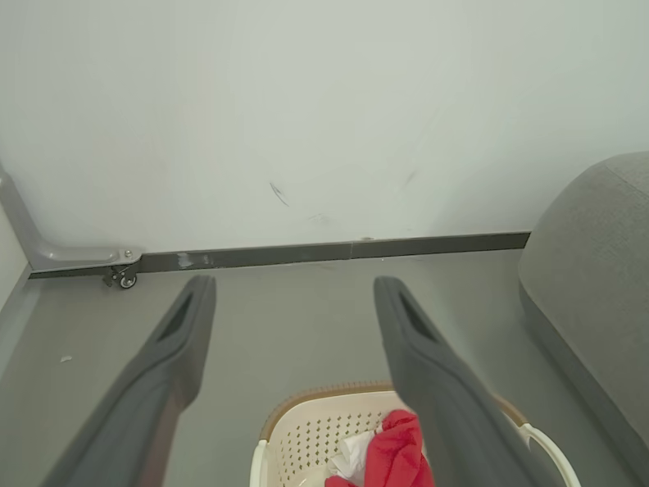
From where the picture was taken, the point at x=515, y=389 is about 67.8 centimetres away.
Taking depth into account, the point at x=19, y=177 and the basket near x=290, y=455 are 69.3 centimetres apart.
The basket near x=290, y=455 appears at a camera distance of 48.7 centimetres.
The range from the camera to the point at x=524, y=365 is 71.8 centimetres.
